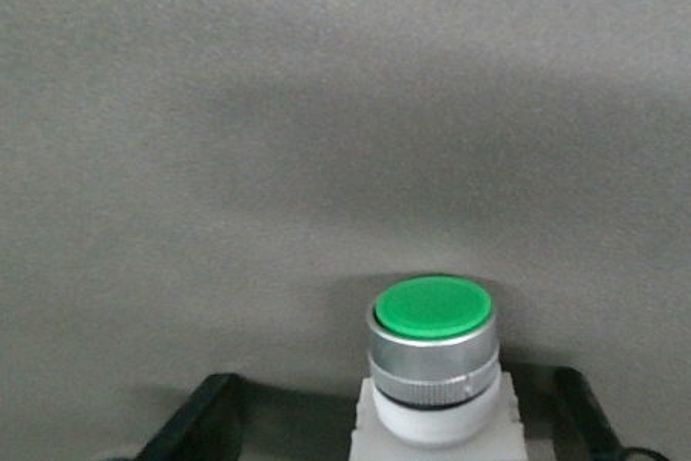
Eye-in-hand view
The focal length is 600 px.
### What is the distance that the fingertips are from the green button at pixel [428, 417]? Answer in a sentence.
The distance separating the green button at pixel [428, 417] from the fingertips is 4.9 centimetres.

